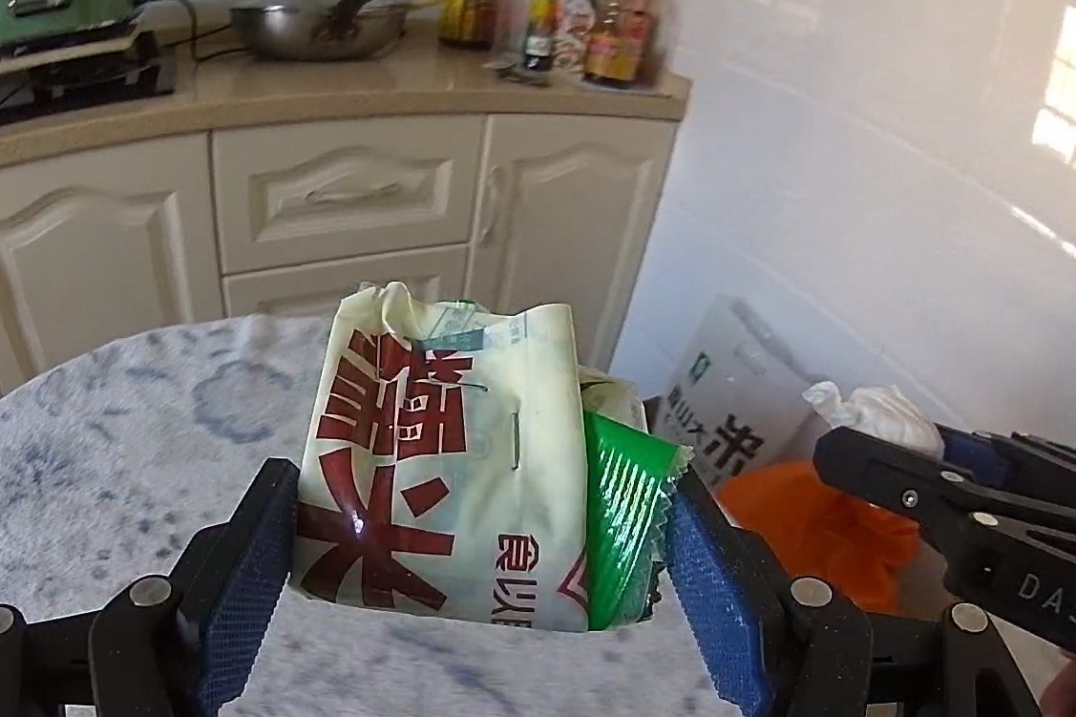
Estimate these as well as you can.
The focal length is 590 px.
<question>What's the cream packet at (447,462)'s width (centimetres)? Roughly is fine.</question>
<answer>5 centimetres</answer>
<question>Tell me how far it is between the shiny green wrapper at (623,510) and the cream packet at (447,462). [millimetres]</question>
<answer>31 millimetres</answer>
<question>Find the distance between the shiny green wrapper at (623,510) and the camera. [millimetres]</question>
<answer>93 millimetres</answer>
